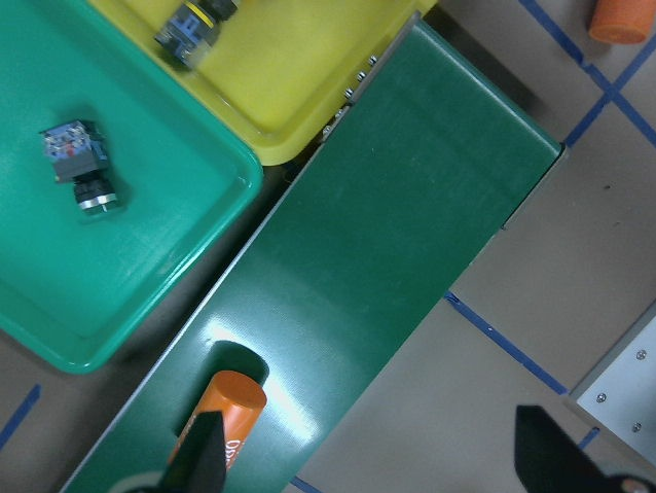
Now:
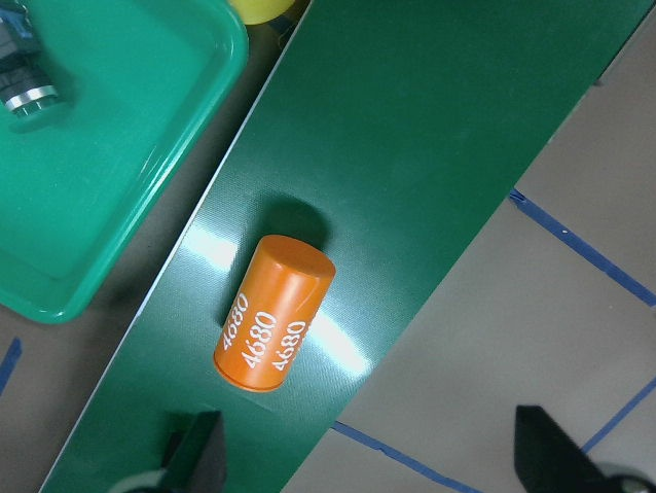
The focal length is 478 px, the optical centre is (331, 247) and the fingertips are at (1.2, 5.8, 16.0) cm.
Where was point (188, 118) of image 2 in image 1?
[210, 226]
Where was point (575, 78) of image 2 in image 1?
[483, 228]
